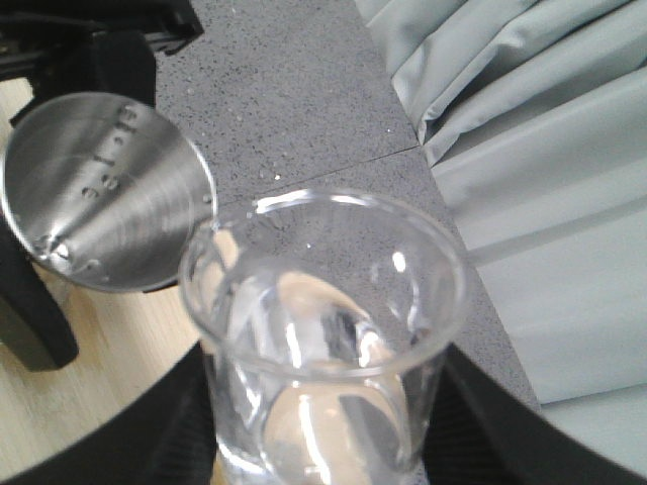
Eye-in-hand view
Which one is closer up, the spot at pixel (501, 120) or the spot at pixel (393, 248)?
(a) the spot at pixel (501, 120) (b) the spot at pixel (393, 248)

b

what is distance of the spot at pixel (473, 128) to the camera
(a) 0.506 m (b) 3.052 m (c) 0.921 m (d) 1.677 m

a

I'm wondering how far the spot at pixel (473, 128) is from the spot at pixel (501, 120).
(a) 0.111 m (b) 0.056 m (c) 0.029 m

c

